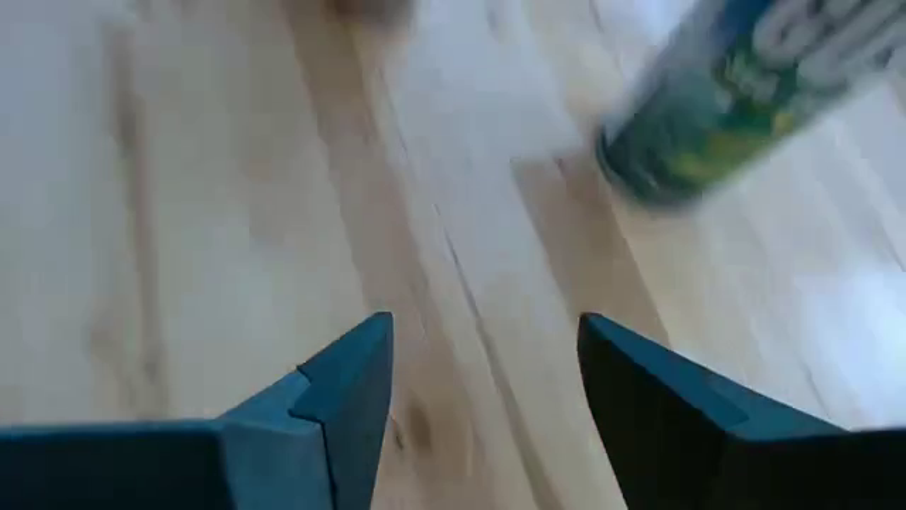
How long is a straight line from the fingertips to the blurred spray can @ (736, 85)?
5.1 inches

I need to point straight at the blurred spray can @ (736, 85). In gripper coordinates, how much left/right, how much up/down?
right: 3.5 inches, up: 2.2 inches

